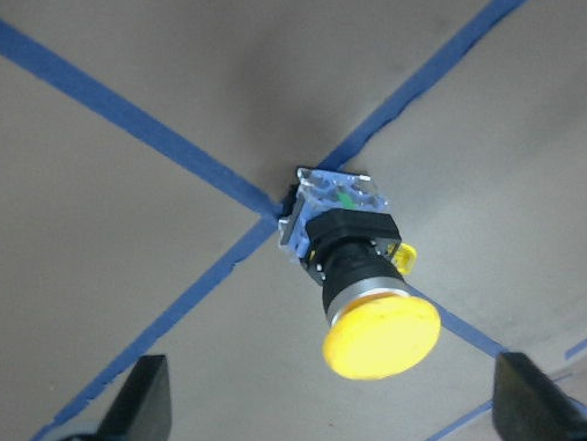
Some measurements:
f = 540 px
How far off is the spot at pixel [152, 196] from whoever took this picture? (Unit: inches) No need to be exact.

8 inches

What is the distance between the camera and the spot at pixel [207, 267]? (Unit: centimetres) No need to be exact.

24 centimetres

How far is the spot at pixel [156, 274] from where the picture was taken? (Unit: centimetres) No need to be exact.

24 centimetres

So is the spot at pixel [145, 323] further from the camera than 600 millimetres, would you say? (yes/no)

no

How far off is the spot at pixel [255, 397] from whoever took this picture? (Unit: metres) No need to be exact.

0.31 metres

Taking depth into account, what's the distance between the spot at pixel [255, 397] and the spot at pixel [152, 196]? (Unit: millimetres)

157 millimetres

